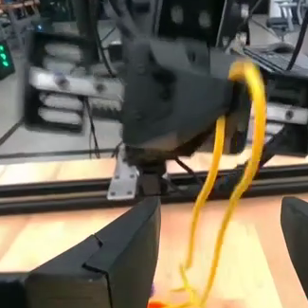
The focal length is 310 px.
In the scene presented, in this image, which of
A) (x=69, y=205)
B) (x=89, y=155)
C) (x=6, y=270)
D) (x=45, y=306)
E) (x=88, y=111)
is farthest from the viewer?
(x=89, y=155)

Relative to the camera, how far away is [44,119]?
0.583 ft

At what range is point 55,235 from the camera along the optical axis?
538 mm

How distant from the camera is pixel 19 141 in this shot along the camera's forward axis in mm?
2857

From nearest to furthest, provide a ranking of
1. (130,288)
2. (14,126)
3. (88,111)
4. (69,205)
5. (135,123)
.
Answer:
(130,288) < (135,123) < (88,111) < (69,205) < (14,126)

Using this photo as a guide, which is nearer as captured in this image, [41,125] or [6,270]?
[41,125]

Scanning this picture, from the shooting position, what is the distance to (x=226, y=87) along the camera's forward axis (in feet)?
0.41

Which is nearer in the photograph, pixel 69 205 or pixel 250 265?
pixel 250 265

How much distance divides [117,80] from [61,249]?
1.333 feet

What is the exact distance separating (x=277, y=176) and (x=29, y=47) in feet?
1.76

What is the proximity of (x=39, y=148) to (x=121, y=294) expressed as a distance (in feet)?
9.22

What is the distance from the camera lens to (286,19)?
457.8cm

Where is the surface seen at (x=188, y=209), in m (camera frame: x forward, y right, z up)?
(0.553, 0.065, -0.101)

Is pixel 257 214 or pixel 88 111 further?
pixel 257 214

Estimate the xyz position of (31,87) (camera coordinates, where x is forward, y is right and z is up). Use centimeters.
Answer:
(16.7, -6.2, 3.4)

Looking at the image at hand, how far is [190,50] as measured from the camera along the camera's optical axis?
160mm

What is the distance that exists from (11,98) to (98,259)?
164.47 inches

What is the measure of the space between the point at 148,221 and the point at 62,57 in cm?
12.7

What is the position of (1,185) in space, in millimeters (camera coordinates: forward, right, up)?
(657, -302, -63)

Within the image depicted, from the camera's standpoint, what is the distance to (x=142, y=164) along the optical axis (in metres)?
0.56

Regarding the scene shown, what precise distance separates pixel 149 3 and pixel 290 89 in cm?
12.4

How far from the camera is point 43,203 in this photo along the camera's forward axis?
23.43 inches

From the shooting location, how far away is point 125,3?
247mm
